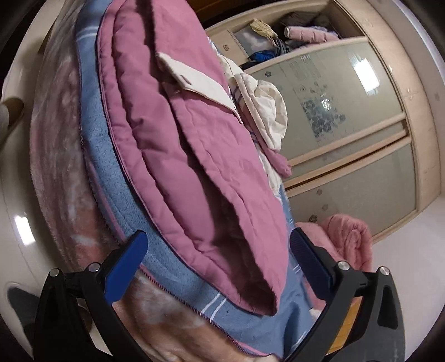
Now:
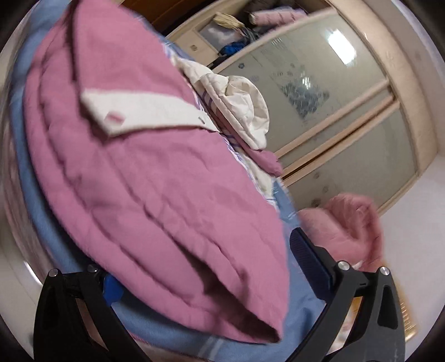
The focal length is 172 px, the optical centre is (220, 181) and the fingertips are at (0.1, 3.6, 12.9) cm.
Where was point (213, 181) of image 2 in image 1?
[242, 155]
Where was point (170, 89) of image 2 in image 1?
[215, 76]
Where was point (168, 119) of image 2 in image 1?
[217, 97]
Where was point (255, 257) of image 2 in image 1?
[267, 223]
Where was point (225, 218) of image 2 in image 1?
[247, 184]
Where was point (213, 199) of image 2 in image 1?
[241, 167]
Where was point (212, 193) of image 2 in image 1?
[241, 163]
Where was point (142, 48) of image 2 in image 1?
[198, 35]
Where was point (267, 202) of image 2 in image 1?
[275, 196]
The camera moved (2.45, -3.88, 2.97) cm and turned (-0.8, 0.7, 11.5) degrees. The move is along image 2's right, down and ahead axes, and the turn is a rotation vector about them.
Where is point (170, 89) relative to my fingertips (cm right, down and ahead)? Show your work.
Match in image 1: (215, 76)
Lens distortion: too large to triangulate
Depth ≈ 20.4 cm
Right of the camera ≈ -6.8 cm
Down from the camera ≈ -12.6 cm
Offset = (right, down, depth) − fingertips = (-6.8, -12.6, 20.4) − (0.1, 3.6, 12.9) = (-6.9, -16.2, 7.5) cm
Between the fingers? no
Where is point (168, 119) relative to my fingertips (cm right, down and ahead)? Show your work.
Match in image 1: (217, 97)
Lens distortion: small
Corrected for the turn = (217, 97) rotated by (0.8, -0.7, -11.5) degrees = (198, 96)
Disparity in x = 198 − 168 = 30 px
Pixels from centre = 198 − 220 = -22 px
Depth = (focal length × move right − pixels from centre × move ahead) / disparity = (172 × 2.45 − (-22) × 2.97) / 30 = (421.4 − (-65.34)) / 30 = 486.74 / 30 = 16.2 cm
Right of the camera ≈ -5.2 cm
Down from the camera ≈ -6.3 cm
Offset = (right, down, depth) − fingertips = (-5.2, -6.3, 16.2) − (0.1, 3.6, 12.9) = (-5.3, -9.9, 3.3) cm
Between the fingers? no
